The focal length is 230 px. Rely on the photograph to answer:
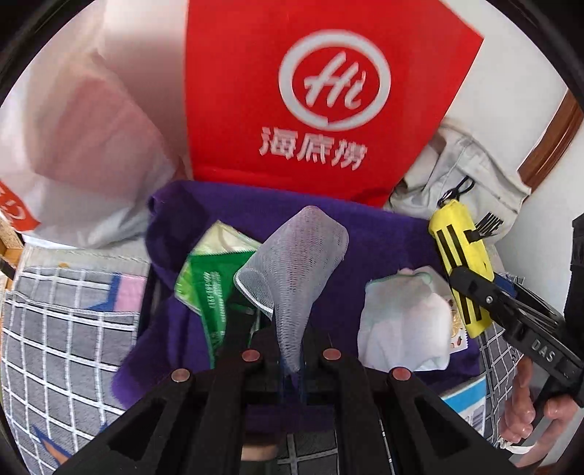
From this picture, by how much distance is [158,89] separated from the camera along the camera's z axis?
0.550 feet

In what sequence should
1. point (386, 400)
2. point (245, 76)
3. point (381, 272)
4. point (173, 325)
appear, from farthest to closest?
1. point (381, 272)
2. point (173, 325)
3. point (245, 76)
4. point (386, 400)

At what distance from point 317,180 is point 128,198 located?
0.591ft

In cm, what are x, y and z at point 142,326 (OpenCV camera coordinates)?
(-10.9, 6.3, 12.8)

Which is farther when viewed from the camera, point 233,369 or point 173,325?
point 173,325

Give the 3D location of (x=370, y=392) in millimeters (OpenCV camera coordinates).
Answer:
(25, 48, 55)

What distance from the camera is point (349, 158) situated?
0.198m

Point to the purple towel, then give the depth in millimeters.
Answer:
[387, 234], 260 millimeters

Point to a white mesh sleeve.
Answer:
[296, 263]

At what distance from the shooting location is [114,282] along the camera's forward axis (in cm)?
16.2

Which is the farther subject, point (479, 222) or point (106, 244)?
point (479, 222)

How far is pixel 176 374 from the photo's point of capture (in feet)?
0.198

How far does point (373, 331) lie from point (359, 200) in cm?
14.6

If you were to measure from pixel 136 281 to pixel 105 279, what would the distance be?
0.037 metres

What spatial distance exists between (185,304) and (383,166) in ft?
0.722

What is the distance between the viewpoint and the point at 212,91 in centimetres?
13.6

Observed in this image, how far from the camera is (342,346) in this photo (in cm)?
18.2

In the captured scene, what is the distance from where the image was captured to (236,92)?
0.458 ft

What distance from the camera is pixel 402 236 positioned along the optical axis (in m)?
0.261
